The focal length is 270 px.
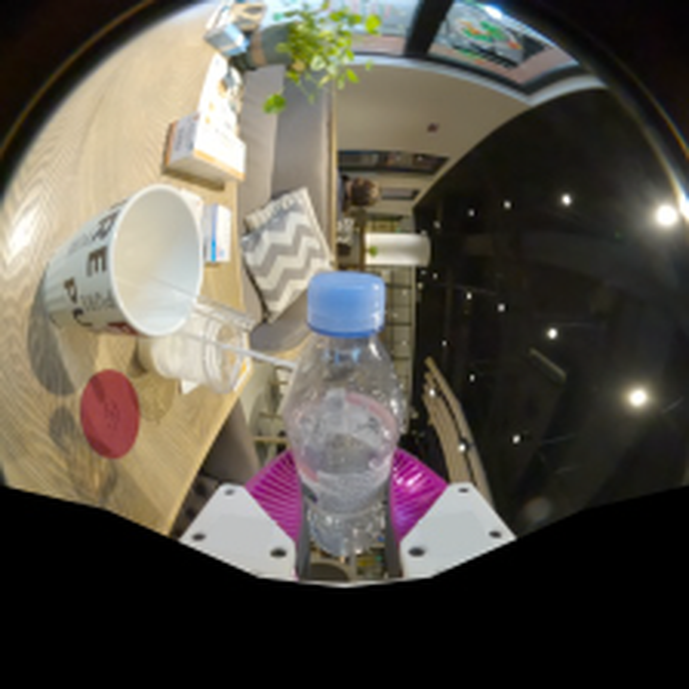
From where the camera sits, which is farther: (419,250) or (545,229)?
(419,250)

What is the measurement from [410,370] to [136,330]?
683.6cm

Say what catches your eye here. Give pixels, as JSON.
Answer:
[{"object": "round lid", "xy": [112, 413]}, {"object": "tabletop", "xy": [139, 124]}, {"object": "potted plant", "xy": [315, 44]}, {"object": "capped water bottle", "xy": [346, 416]}]

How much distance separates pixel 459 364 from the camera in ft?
15.267

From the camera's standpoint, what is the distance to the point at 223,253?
38.5 centimetres

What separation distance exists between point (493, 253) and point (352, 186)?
8.435ft

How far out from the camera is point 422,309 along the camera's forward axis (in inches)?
228.48

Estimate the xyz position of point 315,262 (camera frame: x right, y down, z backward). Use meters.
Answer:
(-0.147, -0.381, -1.236)

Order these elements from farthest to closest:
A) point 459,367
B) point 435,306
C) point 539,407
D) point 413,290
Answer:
point 413,290
point 435,306
point 459,367
point 539,407

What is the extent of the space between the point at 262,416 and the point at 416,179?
14.947 feet

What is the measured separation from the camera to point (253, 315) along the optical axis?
3.571 ft

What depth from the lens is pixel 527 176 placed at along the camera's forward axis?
189.3 cm

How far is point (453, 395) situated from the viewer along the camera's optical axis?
474.9 centimetres

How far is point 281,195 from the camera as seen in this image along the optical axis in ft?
3.918

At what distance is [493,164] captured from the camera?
2.411 m

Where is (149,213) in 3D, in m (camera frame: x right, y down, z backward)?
(-0.125, -0.082, -0.119)

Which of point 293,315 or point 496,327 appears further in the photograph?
point 496,327

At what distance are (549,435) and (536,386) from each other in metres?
0.587
